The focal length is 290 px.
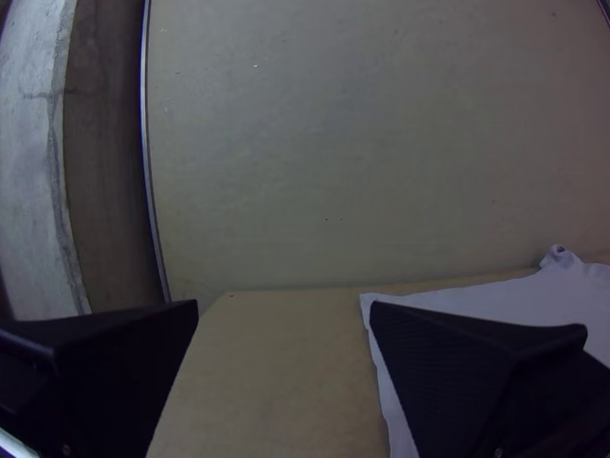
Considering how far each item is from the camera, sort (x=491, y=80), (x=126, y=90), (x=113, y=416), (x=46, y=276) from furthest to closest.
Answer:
1. (x=126, y=90)
2. (x=491, y=80)
3. (x=46, y=276)
4. (x=113, y=416)

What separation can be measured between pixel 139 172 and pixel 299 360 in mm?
566

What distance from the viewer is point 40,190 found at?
1.271 feet

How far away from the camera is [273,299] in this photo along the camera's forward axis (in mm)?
504

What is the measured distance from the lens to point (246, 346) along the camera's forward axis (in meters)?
0.349

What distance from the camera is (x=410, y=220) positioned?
55.4 centimetres

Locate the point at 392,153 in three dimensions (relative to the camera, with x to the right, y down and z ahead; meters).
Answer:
(0.170, -0.144, 0.537)

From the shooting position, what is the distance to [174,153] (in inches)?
22.83

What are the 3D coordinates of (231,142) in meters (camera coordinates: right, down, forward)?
(-0.146, -0.177, 0.564)

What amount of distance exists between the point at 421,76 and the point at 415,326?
22.79 inches

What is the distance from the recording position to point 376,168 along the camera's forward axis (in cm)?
54.5

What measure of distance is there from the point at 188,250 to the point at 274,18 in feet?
1.806

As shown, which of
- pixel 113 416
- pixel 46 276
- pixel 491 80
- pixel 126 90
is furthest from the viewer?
pixel 126 90

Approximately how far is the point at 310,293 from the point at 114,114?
570mm

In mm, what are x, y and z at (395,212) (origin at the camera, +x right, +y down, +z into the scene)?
(176, -32, 555)

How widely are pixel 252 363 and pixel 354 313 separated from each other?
0.180 meters

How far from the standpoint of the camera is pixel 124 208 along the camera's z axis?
0.559 meters

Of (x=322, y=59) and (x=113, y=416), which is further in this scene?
(x=322, y=59)

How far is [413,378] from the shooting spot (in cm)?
7.4

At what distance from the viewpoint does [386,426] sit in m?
0.204

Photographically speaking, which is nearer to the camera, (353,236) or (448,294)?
(448,294)

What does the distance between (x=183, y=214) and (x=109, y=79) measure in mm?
371
